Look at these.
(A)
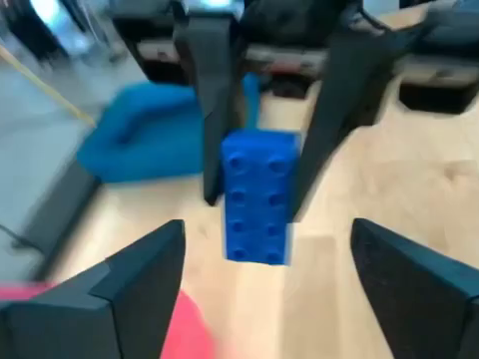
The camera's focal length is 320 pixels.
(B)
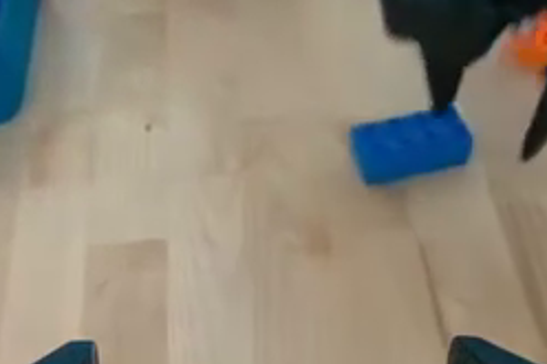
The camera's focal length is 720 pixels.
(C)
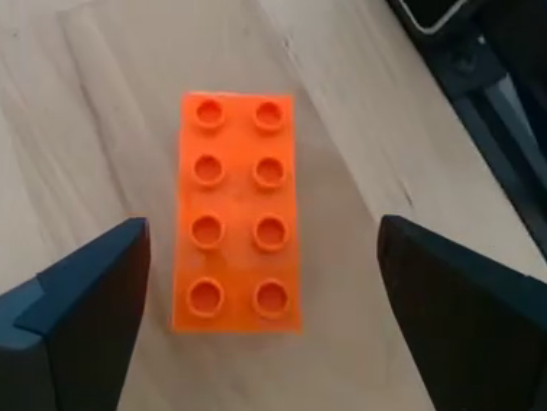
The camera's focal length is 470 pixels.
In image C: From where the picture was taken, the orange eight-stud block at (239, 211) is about 12.1 cm away.
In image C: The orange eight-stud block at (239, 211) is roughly 3.1 cm across.
